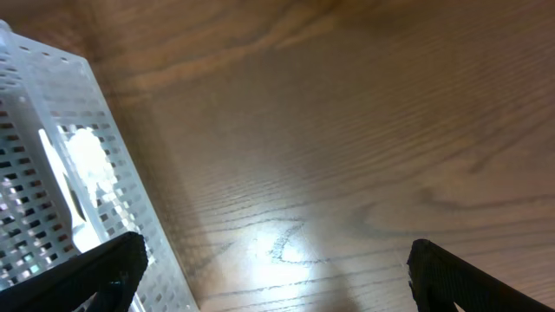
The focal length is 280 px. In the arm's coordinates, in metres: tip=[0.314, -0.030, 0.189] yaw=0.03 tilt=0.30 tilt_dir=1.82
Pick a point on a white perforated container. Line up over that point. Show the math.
White perforated container: at (53, 100)
Going straight down, the gripper lands at: (289, 162)
Error right in the image: about -0.187 m
Error up in the image: about 0.060 m
Image right, in the arm's axes = (cos(yaw), sin(yaw)) = (cos(0.03), sin(0.03)) = (1.000, 0.030)
Image up, in the arm's axes = (-sin(yaw), cos(yaw)) = (-0.030, 1.000)
Move = error right * image right + error up * image up = -0.187 * (1.000, 0.030) + 0.060 * (-0.030, 1.000) = (-0.189, 0.054) m
Target = tip + move = (0.314, -0.030) + (-0.189, 0.054) = (0.125, 0.024) m
Length of the move = sqrt((-0.189)^2 + 0.054^2) = 0.197 m
Lined up already (within 0.02 m)? 0.197 >= 0.02, so no
